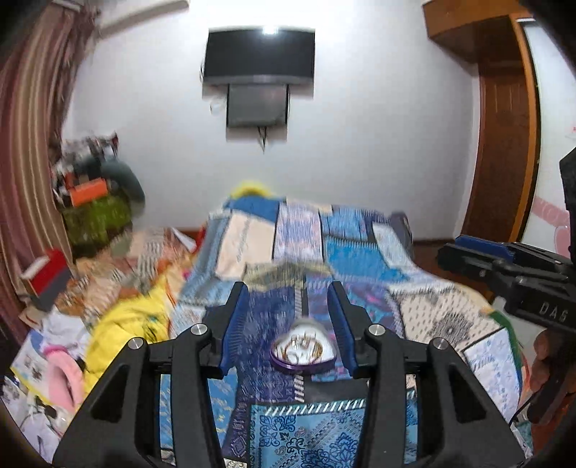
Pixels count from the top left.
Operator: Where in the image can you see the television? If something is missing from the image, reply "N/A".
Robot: (x=259, y=54)
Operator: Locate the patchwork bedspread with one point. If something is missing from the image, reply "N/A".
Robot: (x=360, y=252)
